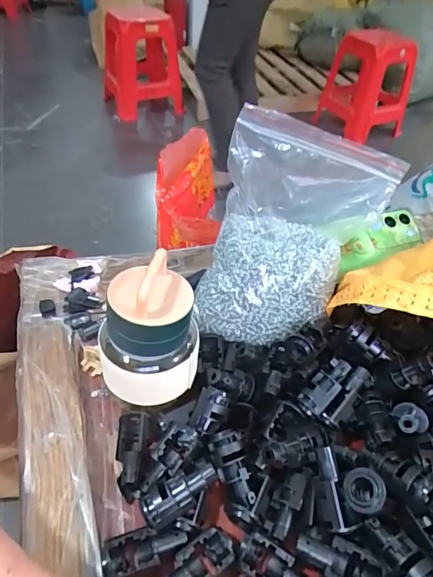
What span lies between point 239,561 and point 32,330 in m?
0.26

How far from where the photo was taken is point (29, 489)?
290mm

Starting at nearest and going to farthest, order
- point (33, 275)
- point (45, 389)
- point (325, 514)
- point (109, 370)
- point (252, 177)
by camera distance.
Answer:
point (325, 514), point (109, 370), point (45, 389), point (252, 177), point (33, 275)

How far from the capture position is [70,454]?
310 mm

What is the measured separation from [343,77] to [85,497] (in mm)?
2496

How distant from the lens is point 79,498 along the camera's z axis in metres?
0.29

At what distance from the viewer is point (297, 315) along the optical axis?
0.36 metres

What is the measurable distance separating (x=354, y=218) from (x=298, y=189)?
59 mm

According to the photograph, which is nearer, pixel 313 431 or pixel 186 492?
pixel 186 492

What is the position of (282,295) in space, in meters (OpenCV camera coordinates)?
(0.055, 0.006, 0.353)

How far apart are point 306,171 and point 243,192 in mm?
59

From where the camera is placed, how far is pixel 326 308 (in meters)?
0.38

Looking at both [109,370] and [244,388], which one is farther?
[244,388]

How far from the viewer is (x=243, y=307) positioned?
1.180 ft

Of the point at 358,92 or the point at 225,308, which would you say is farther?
the point at 358,92

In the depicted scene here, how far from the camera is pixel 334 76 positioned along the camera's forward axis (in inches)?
88.01

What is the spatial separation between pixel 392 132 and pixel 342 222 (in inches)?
94.02

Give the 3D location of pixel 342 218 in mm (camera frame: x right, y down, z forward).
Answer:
(117, -65, 391)

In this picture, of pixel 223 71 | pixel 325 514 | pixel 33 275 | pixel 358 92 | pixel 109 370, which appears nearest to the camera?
pixel 325 514

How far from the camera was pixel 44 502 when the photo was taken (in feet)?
0.94

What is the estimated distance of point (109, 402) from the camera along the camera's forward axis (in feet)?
1.17

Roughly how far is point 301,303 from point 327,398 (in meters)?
0.08

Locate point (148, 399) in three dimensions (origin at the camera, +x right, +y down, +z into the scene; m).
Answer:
(-0.052, 0.086, 0.326)
